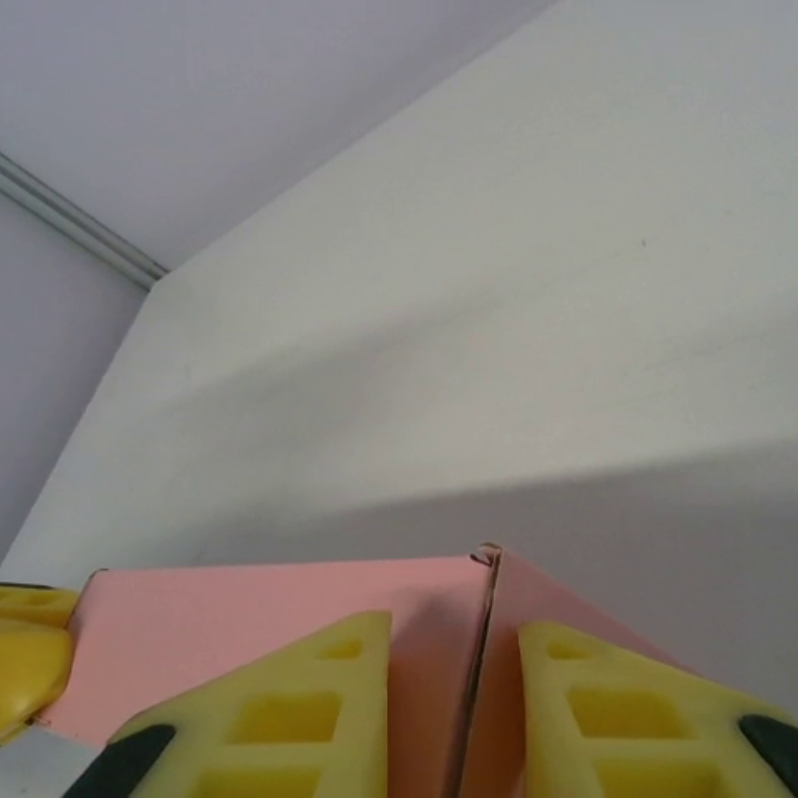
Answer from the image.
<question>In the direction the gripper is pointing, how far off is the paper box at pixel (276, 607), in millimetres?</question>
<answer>23 mm</answer>
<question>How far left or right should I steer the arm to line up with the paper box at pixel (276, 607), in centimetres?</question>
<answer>3.2 cm left</answer>
